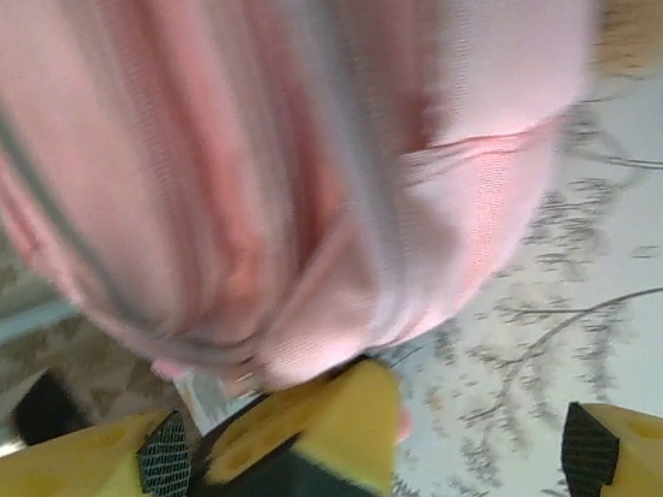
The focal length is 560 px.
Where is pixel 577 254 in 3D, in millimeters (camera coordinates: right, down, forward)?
(76, 2, 167)

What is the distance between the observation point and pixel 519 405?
0.215 meters

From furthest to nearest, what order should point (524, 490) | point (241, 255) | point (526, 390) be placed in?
point (524, 490)
point (526, 390)
point (241, 255)

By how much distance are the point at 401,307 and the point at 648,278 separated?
75mm

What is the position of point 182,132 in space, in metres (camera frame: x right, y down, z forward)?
(-0.039, -0.031, 0.147)

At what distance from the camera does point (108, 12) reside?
0.138 m

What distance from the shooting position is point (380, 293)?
12.5 centimetres

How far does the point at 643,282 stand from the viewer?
5.95 inches

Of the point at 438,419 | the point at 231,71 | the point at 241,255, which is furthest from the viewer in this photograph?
the point at 438,419

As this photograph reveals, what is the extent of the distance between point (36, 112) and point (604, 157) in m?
0.164

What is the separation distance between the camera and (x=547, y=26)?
0.109m

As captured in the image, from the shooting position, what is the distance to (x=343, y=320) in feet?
0.439

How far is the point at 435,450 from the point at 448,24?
0.766 ft

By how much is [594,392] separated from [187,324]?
13.7 cm

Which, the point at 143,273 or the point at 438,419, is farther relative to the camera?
the point at 438,419

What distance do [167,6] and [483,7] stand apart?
0.251ft

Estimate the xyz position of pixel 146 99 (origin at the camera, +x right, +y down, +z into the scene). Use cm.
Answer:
(-4.7, -3.8, 14.2)

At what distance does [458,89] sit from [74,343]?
2.957 ft

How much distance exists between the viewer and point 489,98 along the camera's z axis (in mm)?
112

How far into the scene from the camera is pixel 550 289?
18.1cm

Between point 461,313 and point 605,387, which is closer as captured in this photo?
point 605,387

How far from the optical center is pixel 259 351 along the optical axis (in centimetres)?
16.8
